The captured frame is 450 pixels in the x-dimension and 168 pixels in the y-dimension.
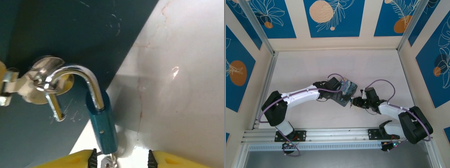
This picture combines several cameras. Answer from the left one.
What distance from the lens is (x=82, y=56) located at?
0.08 m

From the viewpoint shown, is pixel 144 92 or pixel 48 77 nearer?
pixel 48 77

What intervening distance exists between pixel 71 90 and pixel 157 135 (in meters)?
0.05

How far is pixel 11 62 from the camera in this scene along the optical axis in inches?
2.56

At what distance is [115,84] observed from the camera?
0.363 ft

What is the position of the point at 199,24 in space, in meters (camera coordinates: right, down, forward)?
(0.035, -0.024, 0.080)

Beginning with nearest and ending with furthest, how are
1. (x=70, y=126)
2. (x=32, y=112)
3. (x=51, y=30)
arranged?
(x=51, y=30) → (x=32, y=112) → (x=70, y=126)

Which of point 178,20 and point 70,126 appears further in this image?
point 70,126

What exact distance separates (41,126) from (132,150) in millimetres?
48

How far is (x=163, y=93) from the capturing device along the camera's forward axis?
0.09 meters

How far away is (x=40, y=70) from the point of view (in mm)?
71

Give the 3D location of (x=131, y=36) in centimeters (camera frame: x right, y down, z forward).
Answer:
(1.0, -2.3, 9.7)

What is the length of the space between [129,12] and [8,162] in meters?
0.09

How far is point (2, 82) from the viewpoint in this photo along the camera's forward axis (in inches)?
2.64

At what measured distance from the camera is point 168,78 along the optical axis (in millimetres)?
90

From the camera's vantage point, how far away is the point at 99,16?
0.248 ft

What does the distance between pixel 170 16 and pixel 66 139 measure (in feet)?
0.30

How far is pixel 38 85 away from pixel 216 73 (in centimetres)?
6.8

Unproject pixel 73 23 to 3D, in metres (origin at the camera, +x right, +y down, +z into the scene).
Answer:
(-0.014, -0.021, 0.070)

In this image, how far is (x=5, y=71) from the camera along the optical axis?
0.07m

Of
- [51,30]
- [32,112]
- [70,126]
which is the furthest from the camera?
[70,126]

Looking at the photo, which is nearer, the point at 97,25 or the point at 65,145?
the point at 97,25
